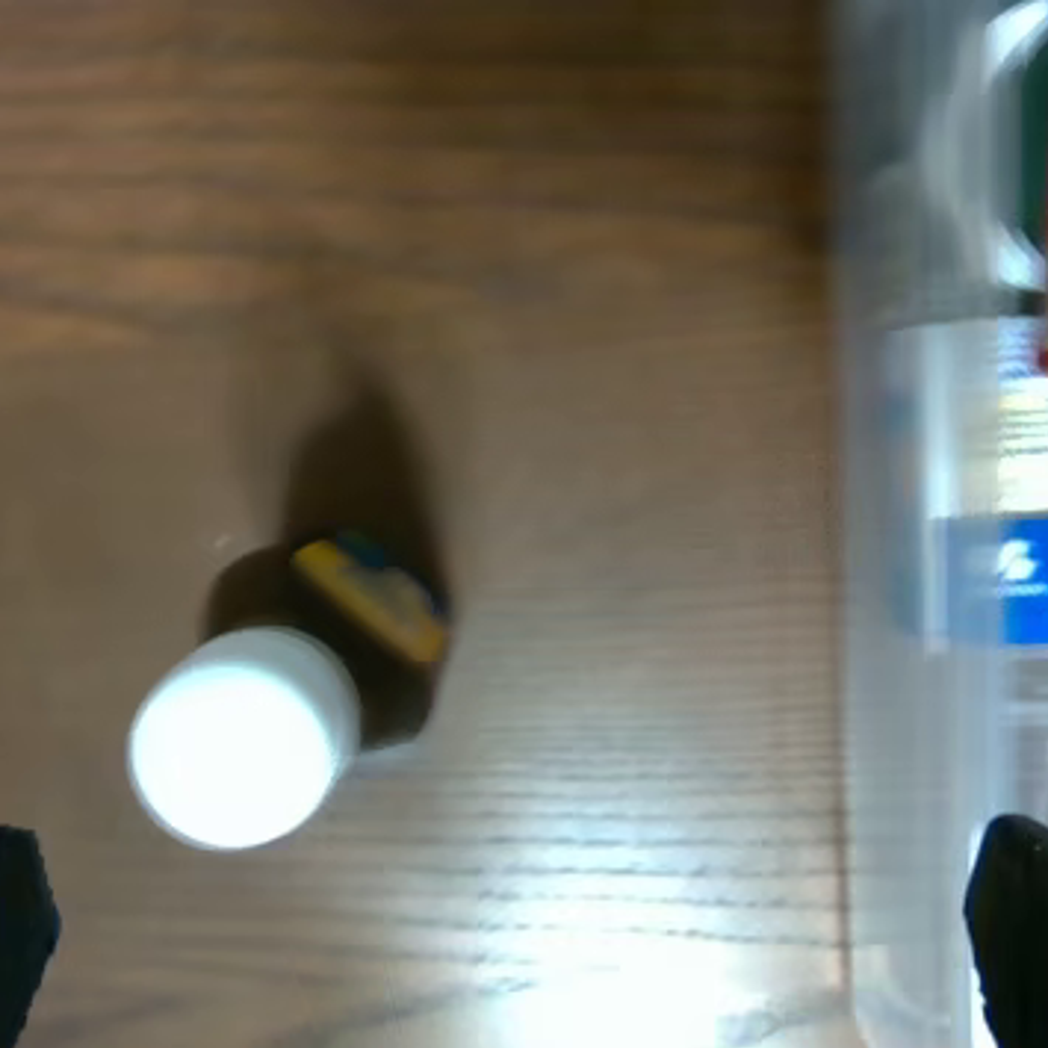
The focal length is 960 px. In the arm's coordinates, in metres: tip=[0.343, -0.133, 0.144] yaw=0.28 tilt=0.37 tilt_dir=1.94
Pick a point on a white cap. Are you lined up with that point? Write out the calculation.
White cap: at (246, 727)
Going straight down, the gripper lands at: (503, 610)
Gap right in the picture ≈ -0.036 m
Gap up in the picture ≈ 0.001 m
Picture right, in the arm's axes = (cos(yaw), sin(yaw)) = (cos(0.28), sin(0.28)) = (0.961, 0.276)
Picture up, in the arm's axes = (-sin(yaw), cos(yaw)) = (-0.276, 0.961)
Move = gap right × picture right + gap up × picture up = -0.036 × (0.961, 0.276) + 0.001 × (-0.276, 0.961) = (-0.035, -0.009) m
New position = tip + move = (0.343, -0.133) + (-0.035, -0.009) = (0.308, -0.142) m
Distance to move = √((-0.035)² + (-0.009)²) = 0.036 m
Lined up (within 0.02 m)? 0.036 ≥ 0.02, so no
